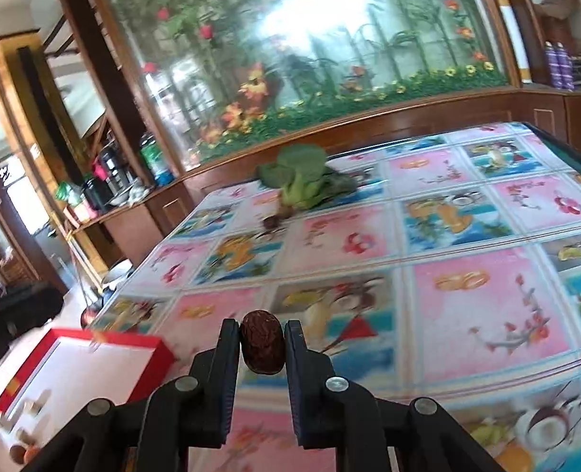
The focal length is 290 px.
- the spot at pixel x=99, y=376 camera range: 0.243 m.
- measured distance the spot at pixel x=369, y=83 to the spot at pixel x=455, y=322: 1.170 m.
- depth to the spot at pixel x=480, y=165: 0.372 m.
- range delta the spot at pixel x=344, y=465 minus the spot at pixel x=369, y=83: -1.045 m.
